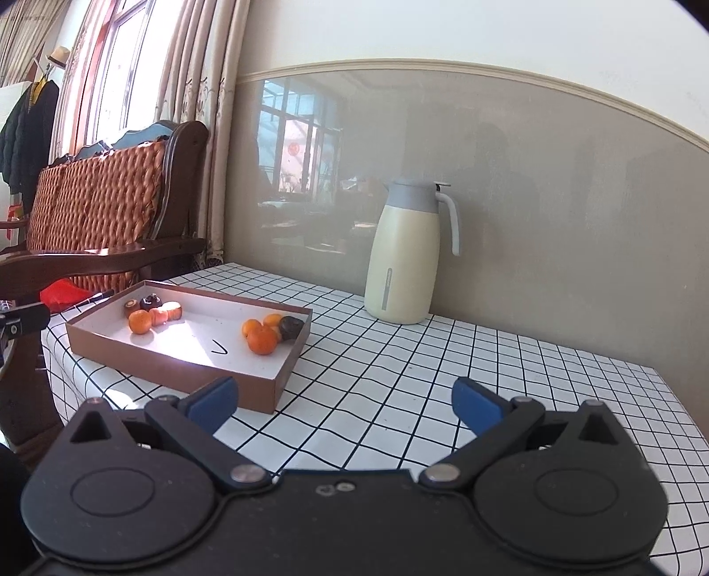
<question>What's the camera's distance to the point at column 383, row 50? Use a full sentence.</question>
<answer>The point at column 383, row 50 appears at a camera distance of 62.8 centimetres.</answer>
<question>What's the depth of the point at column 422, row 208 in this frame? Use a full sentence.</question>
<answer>The point at column 422, row 208 is at a depth of 56.7 centimetres.</answer>
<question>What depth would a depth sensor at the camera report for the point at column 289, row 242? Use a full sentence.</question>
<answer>The point at column 289, row 242 has a depth from the camera of 84.6 centimetres.</answer>
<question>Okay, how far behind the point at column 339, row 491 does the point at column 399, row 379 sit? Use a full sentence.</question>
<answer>The additional distance from the camera to the point at column 399, row 379, beyond the point at column 339, row 491, is 39.0 centimetres.</answer>
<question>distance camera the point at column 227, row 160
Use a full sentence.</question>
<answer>The distance between the lens and the point at column 227, row 160 is 86.3 centimetres.</answer>
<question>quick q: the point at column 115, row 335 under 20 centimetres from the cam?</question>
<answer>No</answer>
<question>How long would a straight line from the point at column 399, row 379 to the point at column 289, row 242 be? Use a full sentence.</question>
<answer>The real-world distance between the point at column 399, row 379 and the point at column 289, row 242 is approximately 52.8 centimetres.</answer>
